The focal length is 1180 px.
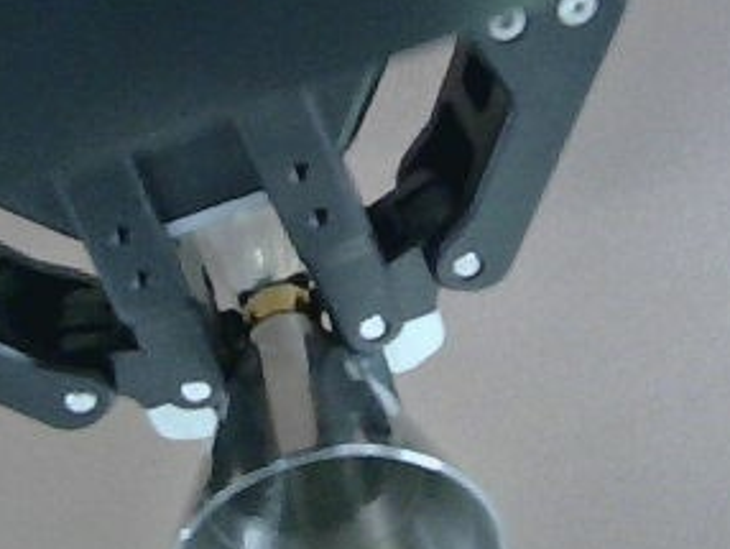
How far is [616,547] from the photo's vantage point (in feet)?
1.309

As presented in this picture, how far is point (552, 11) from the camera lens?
6.24 inches

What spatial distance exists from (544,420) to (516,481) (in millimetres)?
22

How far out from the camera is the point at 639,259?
0.389 m

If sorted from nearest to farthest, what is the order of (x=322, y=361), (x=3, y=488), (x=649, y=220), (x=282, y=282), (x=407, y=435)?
1. (x=407, y=435)
2. (x=322, y=361)
3. (x=282, y=282)
4. (x=3, y=488)
5. (x=649, y=220)

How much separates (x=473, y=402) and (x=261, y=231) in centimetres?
19.3

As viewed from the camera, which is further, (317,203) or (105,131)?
(317,203)

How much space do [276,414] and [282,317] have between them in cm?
4.0

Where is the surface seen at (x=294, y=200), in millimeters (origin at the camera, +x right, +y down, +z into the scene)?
(-10, -11, 166)

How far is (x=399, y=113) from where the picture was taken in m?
0.371

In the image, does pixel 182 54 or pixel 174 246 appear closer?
pixel 182 54

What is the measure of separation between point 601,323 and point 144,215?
0.252 m

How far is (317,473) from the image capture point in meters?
0.190

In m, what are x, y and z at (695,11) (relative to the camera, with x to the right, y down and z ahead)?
(0.107, -0.085, 0.383)

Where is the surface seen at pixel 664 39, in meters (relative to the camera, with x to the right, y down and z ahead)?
(0.097, -0.076, 0.382)

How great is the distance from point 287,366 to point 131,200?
36mm

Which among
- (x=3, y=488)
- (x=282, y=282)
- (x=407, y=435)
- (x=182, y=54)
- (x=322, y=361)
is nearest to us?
(x=182, y=54)

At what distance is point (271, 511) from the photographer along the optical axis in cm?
18.7

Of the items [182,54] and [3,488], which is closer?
[182,54]

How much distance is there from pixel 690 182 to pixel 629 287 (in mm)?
40

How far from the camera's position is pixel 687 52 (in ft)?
1.259

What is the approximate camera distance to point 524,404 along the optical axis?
0.388 meters

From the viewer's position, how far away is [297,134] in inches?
6.24
